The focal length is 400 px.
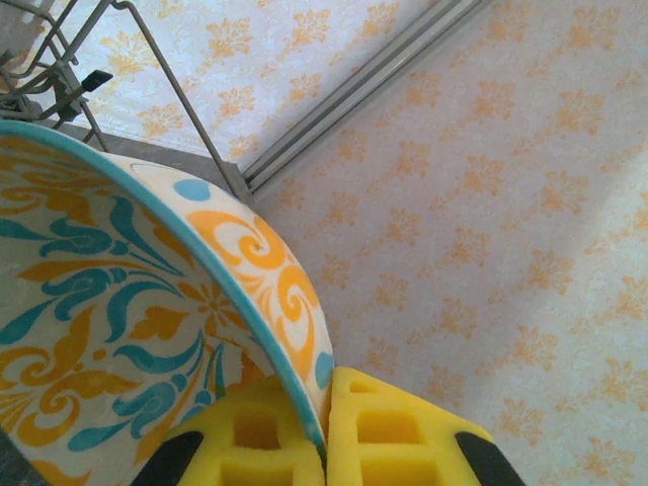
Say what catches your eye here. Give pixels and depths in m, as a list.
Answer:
- wallpapered wall [487,203]: 0.500 m

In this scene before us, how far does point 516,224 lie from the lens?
48.5cm

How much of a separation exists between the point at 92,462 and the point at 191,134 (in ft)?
1.44

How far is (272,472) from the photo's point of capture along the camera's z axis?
58mm

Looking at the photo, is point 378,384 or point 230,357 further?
point 230,357

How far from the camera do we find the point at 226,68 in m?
0.43

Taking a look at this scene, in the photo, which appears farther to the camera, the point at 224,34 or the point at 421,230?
the point at 421,230

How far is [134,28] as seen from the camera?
1.125 ft

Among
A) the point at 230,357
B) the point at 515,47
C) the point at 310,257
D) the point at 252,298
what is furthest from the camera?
the point at 310,257

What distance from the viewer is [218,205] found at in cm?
7.6

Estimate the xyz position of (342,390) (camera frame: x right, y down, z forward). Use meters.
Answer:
(0.003, 0.030, 0.079)

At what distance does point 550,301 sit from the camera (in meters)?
0.47

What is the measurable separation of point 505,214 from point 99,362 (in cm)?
47.1

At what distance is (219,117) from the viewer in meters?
0.50

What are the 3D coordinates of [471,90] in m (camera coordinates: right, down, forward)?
(0.185, -0.192, 0.507)

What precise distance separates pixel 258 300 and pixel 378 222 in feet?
1.68

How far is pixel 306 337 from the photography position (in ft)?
0.24

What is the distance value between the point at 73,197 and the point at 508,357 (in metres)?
0.51
